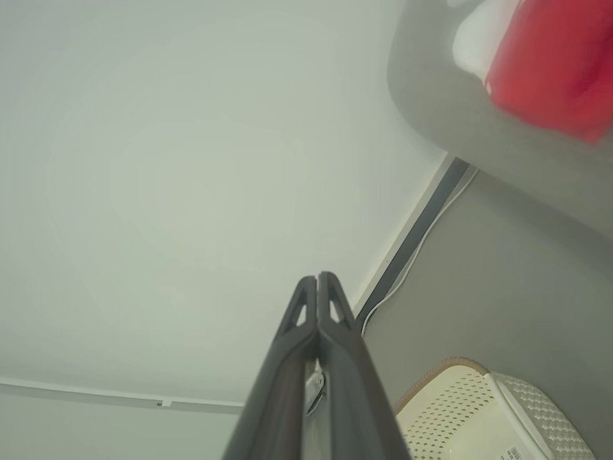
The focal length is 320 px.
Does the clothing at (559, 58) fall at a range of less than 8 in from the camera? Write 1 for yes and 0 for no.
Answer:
1
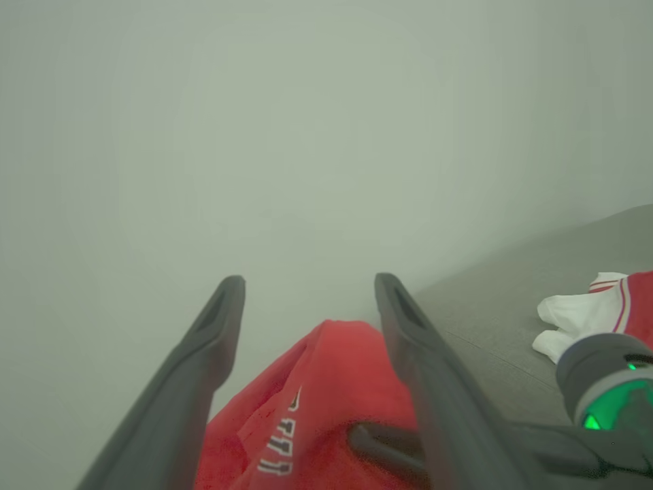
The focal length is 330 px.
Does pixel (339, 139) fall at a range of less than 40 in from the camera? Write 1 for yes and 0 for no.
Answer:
1
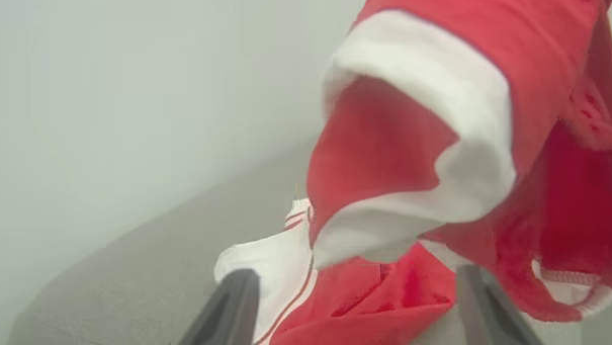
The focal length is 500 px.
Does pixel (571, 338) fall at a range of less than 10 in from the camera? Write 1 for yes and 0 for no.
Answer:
0
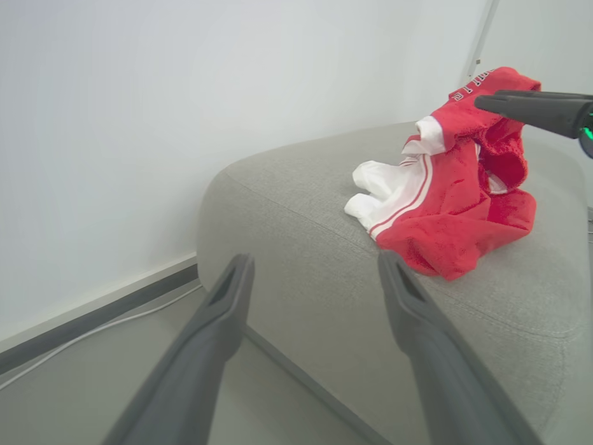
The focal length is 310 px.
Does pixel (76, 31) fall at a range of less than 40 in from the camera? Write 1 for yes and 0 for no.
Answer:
1
